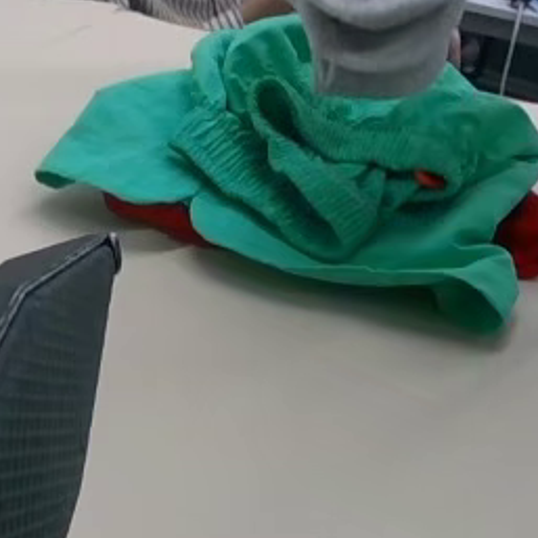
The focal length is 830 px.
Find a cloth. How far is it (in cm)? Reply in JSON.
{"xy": [294, 176], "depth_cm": 38.5}
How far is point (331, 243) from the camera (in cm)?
38.0
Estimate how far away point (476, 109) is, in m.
0.434
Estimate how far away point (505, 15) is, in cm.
102.5
